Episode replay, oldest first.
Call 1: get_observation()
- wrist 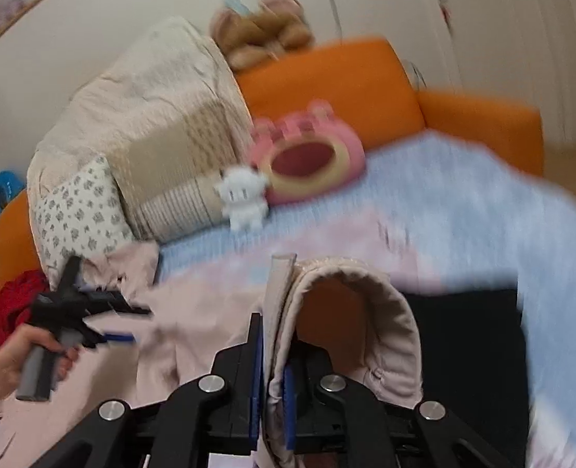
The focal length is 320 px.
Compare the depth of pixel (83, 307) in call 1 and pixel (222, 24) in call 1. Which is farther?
Pixel (222, 24) in call 1
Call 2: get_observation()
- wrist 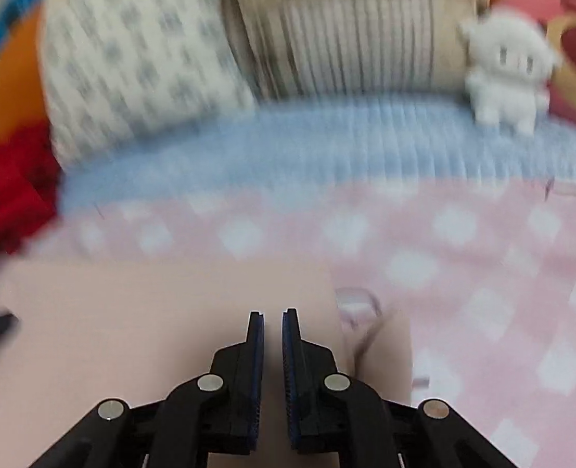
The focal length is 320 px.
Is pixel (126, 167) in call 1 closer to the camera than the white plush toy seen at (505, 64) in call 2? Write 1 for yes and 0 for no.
0
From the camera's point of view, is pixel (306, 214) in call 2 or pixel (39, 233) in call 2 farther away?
Pixel (39, 233) in call 2
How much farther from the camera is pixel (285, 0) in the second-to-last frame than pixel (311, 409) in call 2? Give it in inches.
37.6 inches
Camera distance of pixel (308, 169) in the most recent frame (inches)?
About 13.2 inches
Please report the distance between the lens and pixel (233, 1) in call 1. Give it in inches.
About 40.2 inches
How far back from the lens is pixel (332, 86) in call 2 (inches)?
About 16.1 inches
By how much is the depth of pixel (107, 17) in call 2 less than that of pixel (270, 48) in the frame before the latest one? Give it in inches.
25.9 inches
